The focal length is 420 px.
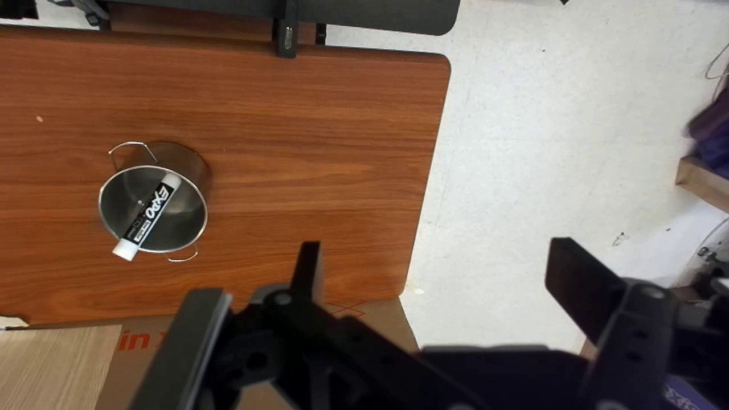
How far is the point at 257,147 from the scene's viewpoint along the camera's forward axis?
44.4cm

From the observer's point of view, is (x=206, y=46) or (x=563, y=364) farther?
(x=206, y=46)

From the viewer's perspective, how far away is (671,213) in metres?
1.664

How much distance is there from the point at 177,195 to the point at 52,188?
0.402 ft

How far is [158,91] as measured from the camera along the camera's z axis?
395 mm

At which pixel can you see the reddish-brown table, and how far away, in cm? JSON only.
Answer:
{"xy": [319, 143], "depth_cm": 45.4}

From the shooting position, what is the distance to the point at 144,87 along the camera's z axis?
390mm

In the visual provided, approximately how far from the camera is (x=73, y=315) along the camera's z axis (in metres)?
0.518

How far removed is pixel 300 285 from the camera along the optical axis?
12.4 cm

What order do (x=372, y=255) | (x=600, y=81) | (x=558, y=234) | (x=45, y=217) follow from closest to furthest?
1. (x=45, y=217)
2. (x=372, y=255)
3. (x=600, y=81)
4. (x=558, y=234)

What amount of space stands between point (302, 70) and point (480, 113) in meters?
0.955

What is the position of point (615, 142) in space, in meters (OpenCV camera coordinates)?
(0.846, -0.218, 1.414)

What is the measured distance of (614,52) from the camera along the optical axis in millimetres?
1237

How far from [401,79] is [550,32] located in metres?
0.944

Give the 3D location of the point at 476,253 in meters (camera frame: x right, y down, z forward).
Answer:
(0.420, 0.177, 1.568)

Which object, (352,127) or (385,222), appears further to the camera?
(385,222)

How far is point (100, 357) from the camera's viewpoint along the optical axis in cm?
49.3

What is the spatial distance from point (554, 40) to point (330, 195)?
3.292 ft
